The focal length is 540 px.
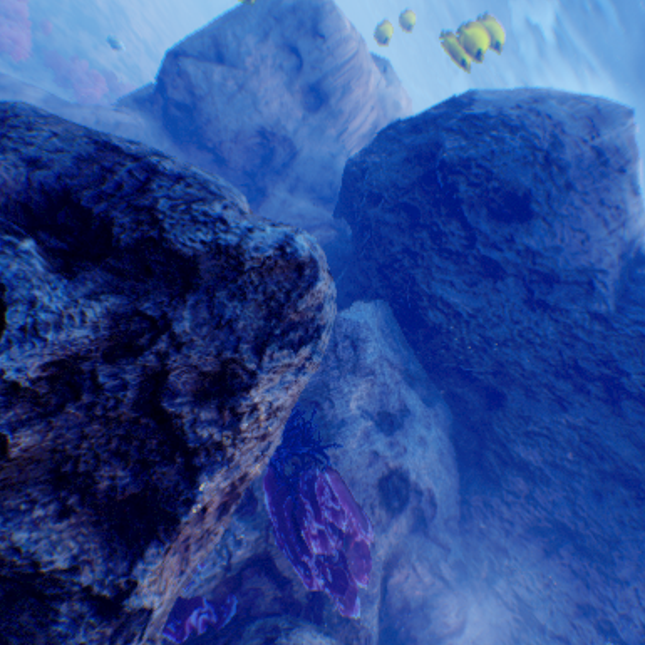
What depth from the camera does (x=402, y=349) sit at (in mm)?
6954

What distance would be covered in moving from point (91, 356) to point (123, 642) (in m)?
1.62

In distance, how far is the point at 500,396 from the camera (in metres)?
6.51

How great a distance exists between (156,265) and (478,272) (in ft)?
15.8

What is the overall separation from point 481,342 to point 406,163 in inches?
107

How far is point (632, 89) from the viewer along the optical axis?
1560 cm

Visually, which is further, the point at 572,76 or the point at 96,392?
the point at 572,76

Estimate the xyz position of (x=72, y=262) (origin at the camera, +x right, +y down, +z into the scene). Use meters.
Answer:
(-1.13, -0.26, 2.51)

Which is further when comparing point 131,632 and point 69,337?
point 131,632

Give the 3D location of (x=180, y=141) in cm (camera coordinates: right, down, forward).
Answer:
(-251, -316, 996)

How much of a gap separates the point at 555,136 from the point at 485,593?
215 inches

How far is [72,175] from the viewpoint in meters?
3.02

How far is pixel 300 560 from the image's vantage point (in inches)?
188

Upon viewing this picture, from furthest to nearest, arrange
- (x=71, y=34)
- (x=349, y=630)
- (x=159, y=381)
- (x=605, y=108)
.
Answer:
(x=71, y=34) > (x=605, y=108) > (x=349, y=630) > (x=159, y=381)

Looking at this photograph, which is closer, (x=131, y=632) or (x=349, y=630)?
(x=131, y=632)

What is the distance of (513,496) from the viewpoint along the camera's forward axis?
253 inches

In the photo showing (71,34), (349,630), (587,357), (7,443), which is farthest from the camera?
(71,34)

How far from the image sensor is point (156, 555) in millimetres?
2671

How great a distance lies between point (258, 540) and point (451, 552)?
2.74 metres

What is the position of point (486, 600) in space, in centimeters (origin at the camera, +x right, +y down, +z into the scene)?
(198, 336, 611)

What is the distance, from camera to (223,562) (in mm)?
4759

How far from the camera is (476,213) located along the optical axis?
6619 mm

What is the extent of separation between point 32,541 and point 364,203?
657cm
